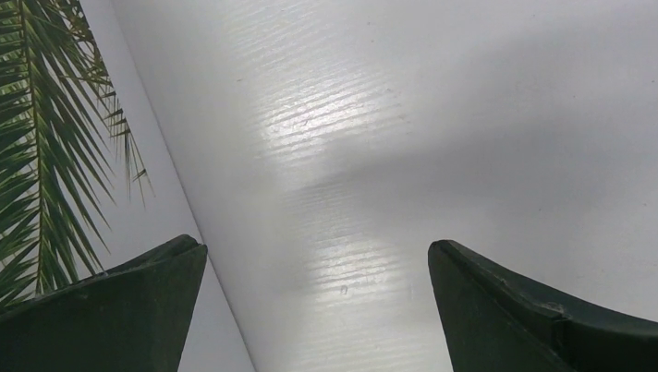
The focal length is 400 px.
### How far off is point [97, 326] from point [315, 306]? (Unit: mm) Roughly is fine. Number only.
158

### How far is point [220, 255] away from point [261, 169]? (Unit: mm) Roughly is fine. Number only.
58

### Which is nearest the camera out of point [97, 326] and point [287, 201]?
point [97, 326]

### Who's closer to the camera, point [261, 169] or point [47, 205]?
point [47, 205]

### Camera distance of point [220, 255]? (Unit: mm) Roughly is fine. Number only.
229

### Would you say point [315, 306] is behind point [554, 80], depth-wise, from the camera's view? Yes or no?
Yes

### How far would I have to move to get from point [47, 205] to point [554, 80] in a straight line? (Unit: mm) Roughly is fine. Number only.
220

